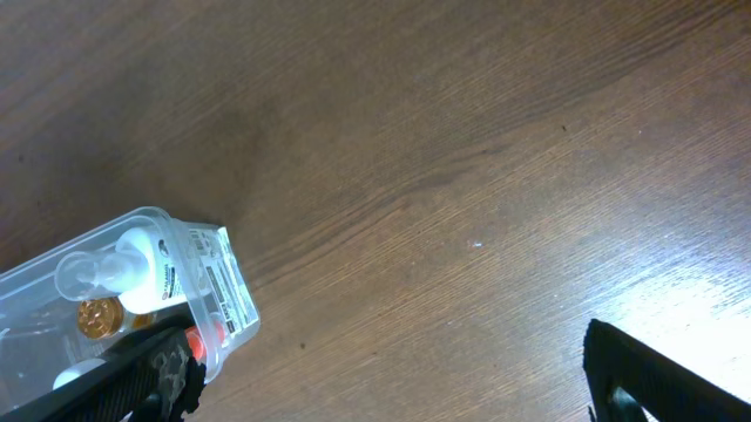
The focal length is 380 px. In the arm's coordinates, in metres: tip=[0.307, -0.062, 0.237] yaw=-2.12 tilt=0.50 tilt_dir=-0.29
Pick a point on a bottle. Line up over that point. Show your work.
Bottle: at (129, 273)
Going straight down, the gripper lands at: (411, 264)
Gap right in the picture ~ -0.184 m
Gap up in the picture ~ -0.001 m
Picture right, in the arm's axes = (cos(yaw), sin(yaw)) = (cos(-2.12), sin(-2.12)) = (-0.522, -0.853)
Picture up, in the arm's axes = (-sin(yaw), cos(yaw)) = (0.853, -0.522)
Move = gap right * picture right + gap up * picture up = -0.184 * (-0.522, -0.853) + (-0.001) * (0.853, -0.522) = (0.095, 0.157) m
New position = tip + move = (0.307, -0.062) + (0.095, 0.157) = (0.402, 0.095) m
Distance to move = sqrt(0.095**2 + 0.157**2) = 0.184 m
Lined up already (within 0.02 m)? 0.184 >= 0.02, so no
